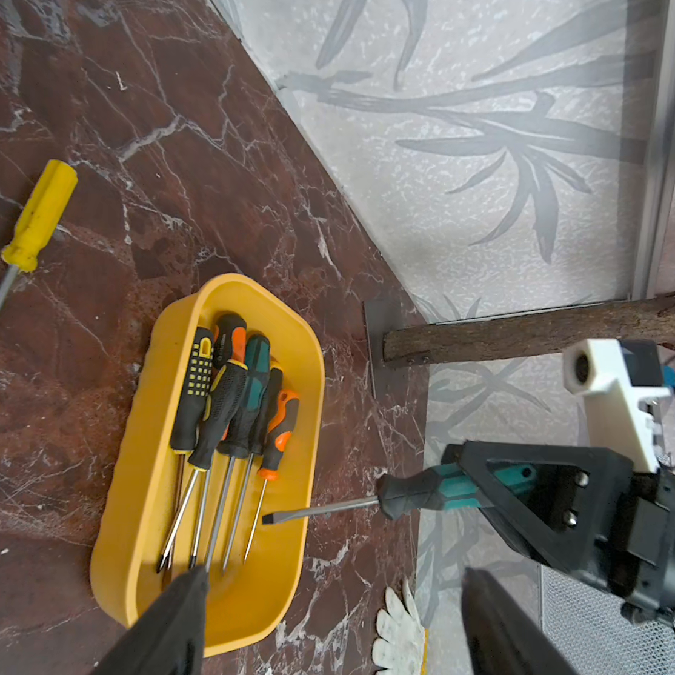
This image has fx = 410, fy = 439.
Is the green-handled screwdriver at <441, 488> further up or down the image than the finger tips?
up

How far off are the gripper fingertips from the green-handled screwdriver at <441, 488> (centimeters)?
16.7

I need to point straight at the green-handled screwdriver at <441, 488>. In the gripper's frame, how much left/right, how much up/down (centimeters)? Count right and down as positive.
[6.7, 8.8]

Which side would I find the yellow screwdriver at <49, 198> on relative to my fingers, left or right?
left

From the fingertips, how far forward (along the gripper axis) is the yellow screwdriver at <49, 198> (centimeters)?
19.7

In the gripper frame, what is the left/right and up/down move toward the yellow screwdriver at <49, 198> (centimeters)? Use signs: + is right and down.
[-16.8, -6.0]

